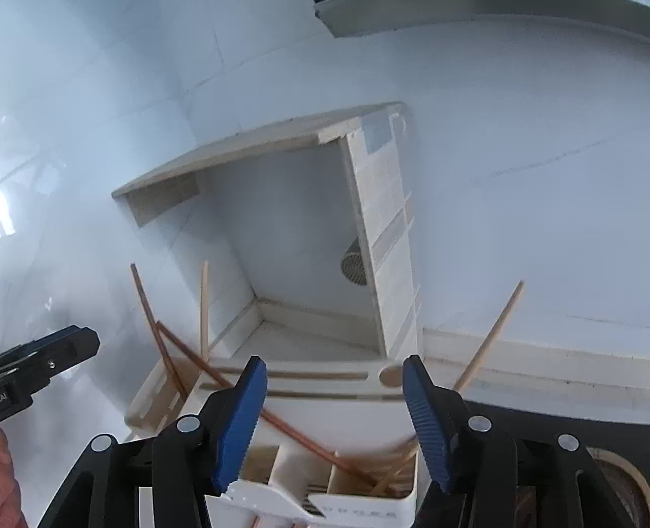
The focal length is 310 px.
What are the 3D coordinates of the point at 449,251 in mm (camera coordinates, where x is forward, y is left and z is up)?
(298, -127, 14)

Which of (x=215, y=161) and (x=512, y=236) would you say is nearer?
(x=215, y=161)

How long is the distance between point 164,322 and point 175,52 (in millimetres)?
375

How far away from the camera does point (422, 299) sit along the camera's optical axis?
34.8cm

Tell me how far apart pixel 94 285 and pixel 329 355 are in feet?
1.078

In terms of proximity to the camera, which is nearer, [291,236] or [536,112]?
[536,112]

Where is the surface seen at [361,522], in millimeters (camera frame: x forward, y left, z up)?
(197, -30, -224)

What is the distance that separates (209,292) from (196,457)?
40.6cm

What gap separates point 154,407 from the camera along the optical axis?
206mm

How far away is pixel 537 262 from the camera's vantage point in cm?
24.9

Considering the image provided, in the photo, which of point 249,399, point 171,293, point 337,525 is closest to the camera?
point 249,399

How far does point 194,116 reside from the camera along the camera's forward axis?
36.3 centimetres

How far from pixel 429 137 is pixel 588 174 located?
0.482 feet

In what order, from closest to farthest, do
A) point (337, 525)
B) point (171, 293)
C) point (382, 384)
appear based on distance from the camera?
point (382, 384), point (337, 525), point (171, 293)

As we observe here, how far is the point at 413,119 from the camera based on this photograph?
0.244m

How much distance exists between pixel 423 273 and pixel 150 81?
1.396ft

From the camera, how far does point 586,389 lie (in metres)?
0.255

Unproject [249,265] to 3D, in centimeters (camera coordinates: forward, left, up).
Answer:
(48.0, 11.9, -0.1)

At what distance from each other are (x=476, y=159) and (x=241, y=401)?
0.254m

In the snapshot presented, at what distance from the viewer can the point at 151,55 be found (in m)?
0.296

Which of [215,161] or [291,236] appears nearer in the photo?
[215,161]

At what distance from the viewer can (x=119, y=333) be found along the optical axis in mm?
316

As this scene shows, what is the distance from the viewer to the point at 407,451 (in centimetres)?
17.9
